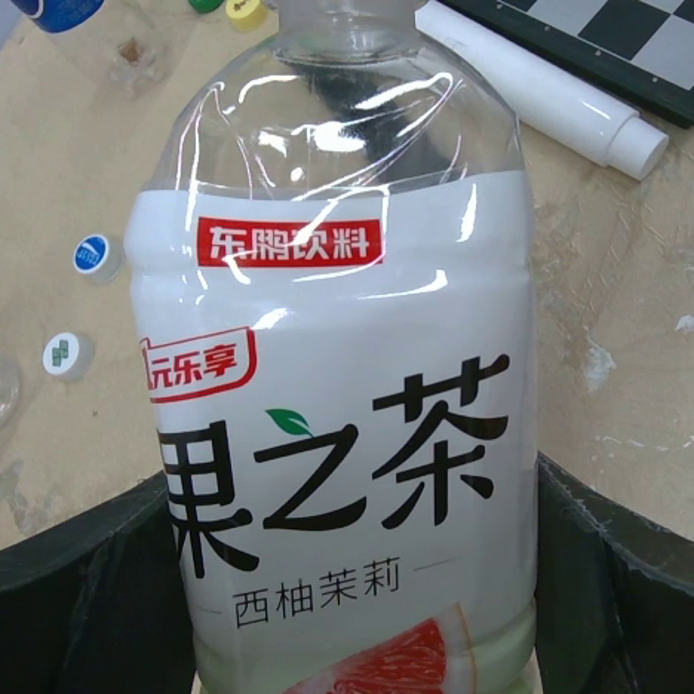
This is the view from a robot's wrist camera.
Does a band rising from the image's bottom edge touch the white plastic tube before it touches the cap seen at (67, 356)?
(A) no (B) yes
A
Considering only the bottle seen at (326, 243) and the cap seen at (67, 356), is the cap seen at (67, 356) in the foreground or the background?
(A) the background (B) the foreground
A
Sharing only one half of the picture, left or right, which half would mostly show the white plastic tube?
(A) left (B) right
B
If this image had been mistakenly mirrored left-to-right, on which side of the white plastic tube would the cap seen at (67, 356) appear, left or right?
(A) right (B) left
A
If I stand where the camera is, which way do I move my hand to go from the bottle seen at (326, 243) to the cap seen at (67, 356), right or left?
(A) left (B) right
A
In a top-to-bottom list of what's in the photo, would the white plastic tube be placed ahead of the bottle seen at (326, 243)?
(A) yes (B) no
A
